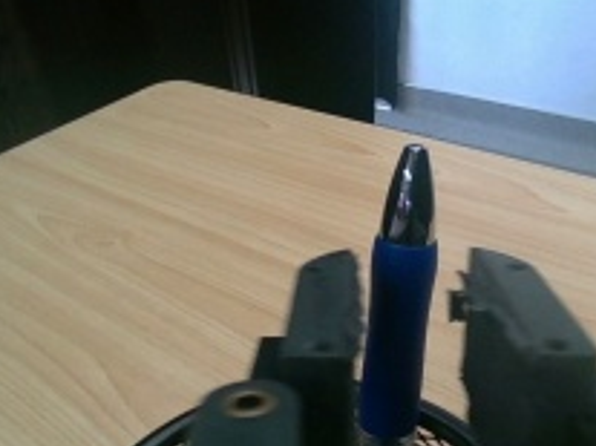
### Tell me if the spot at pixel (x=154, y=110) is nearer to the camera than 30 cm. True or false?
false

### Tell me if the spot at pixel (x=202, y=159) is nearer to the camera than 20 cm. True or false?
false

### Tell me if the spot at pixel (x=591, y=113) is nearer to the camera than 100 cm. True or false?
false

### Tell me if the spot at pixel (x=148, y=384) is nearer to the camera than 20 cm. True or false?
false

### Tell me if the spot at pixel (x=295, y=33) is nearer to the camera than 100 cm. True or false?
false

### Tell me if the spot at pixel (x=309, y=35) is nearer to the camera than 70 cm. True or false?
false

